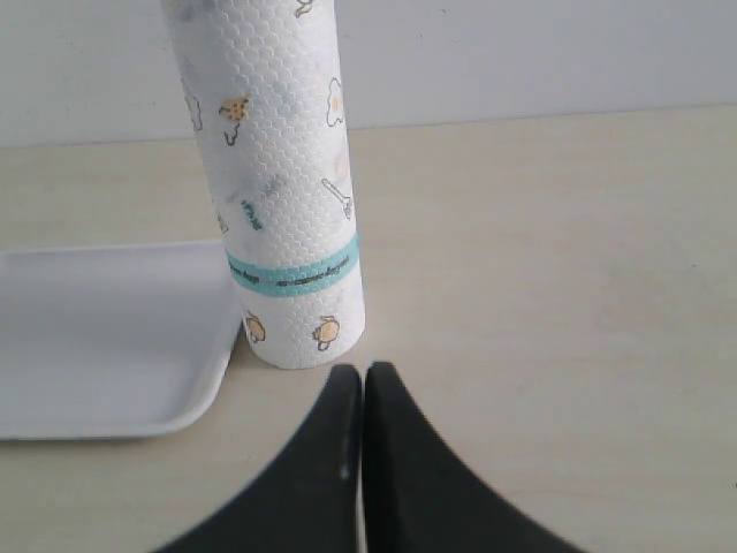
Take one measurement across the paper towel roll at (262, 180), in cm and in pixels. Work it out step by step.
Physical size ≈ 7.6 cm
Opposite edges: (210, 186), (349, 171)
Size in the image = √((349 − 210)² + (186 − 171)²) = 140 px
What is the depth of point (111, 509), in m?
0.296
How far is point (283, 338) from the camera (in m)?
0.349
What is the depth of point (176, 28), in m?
0.261
